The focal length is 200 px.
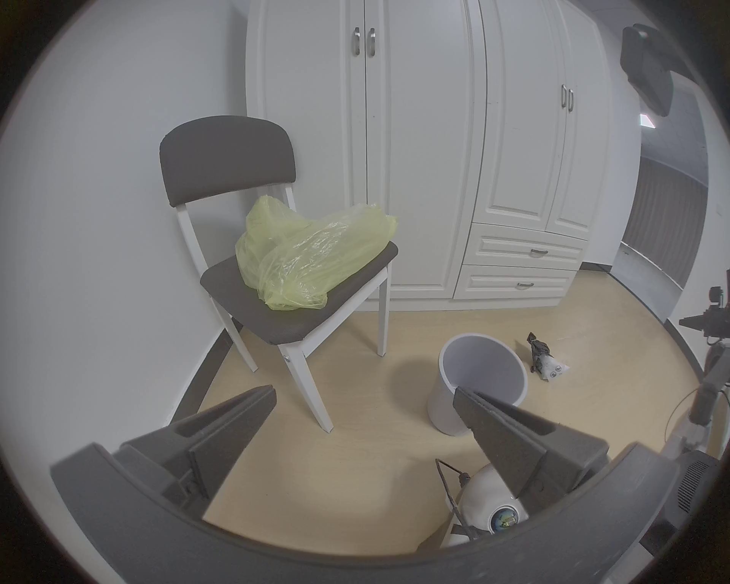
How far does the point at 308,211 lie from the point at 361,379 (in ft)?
2.032

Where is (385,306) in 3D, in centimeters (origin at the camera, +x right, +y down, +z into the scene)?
(6.1, 4.2, 58.9)

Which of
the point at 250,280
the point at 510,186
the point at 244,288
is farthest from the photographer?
the point at 510,186

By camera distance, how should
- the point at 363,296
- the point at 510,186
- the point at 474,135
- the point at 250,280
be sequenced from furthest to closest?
1. the point at 510,186
2. the point at 474,135
3. the point at 363,296
4. the point at 250,280

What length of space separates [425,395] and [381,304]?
1.107 feet

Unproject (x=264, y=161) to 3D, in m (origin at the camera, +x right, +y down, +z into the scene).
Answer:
(-0.279, -0.362, 0.448)

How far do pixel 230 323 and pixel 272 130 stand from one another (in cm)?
58.6

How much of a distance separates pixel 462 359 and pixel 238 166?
2.633 ft

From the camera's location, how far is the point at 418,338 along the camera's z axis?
0.803 meters

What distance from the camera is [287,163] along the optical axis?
20.46 inches

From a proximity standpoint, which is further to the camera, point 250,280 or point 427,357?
point 427,357

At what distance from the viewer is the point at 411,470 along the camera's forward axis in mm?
405

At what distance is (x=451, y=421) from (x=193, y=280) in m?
0.924

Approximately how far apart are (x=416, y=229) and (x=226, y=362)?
3.035 ft

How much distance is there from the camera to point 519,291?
852 mm

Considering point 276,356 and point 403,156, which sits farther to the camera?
point 276,356

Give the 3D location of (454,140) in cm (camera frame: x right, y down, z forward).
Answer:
(29.2, -49.6, 51.0)

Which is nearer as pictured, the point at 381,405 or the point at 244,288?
the point at 244,288

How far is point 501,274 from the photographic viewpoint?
80.0 cm

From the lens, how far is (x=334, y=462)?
0.427 meters

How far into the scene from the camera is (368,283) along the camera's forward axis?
440mm

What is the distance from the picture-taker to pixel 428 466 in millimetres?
409

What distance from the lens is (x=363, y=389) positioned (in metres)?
0.617
